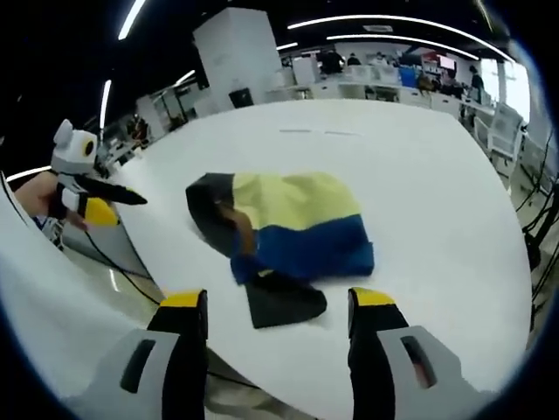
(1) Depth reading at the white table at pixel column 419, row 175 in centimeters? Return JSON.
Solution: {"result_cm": 28.0}
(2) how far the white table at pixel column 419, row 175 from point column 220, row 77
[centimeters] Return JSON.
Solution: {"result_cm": 357.4}
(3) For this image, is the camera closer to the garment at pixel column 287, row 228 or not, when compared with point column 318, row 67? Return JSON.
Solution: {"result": true}
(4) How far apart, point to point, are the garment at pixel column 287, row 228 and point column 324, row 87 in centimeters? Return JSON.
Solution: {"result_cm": 244.7}
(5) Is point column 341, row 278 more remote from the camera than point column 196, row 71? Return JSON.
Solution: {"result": false}
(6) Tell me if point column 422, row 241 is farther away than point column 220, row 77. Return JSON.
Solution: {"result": false}
